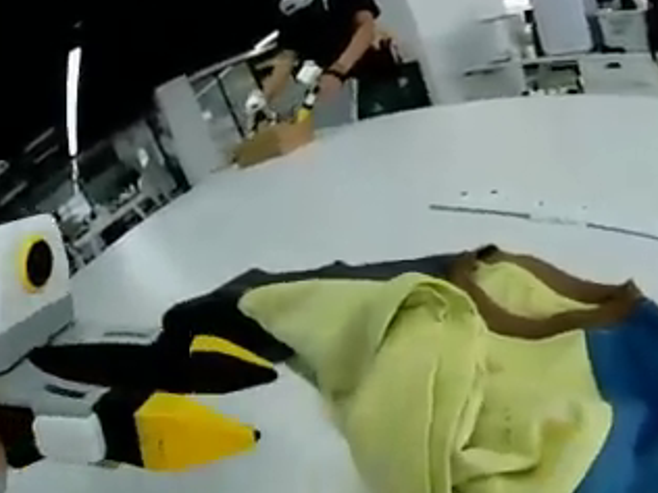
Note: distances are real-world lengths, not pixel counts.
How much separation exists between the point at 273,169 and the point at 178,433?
1.064 meters

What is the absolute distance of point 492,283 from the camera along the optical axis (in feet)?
0.879

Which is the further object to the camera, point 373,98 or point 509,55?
point 509,55

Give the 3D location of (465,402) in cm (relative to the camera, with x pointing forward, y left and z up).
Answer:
(13.9, -4.7, -5.3)

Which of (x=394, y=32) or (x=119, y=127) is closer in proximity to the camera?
(x=394, y=32)

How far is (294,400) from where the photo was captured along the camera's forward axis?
0.255m

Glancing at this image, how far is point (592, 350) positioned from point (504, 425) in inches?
3.48

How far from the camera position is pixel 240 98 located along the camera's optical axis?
5.875 meters

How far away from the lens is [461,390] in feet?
0.470

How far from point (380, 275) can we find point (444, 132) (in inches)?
20.71

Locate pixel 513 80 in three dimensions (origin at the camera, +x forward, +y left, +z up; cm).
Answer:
(248.5, -105.9, 111.3)

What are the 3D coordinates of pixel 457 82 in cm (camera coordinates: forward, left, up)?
(272.9, -76.8, 113.5)

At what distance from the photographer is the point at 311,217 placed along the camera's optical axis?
1.979 ft

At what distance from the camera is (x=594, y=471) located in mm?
107

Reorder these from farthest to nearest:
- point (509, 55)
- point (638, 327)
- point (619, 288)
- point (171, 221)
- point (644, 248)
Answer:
point (509, 55) → point (171, 221) → point (644, 248) → point (619, 288) → point (638, 327)

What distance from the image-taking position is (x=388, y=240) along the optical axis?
42.7cm

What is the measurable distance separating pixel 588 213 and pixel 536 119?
16.56 inches

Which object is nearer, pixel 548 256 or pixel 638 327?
pixel 638 327

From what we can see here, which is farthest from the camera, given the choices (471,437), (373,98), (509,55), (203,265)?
(509,55)

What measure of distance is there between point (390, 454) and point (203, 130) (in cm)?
612.1

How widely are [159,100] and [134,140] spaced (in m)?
0.595

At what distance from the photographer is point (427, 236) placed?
40.1cm

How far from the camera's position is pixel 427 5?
8.362 ft
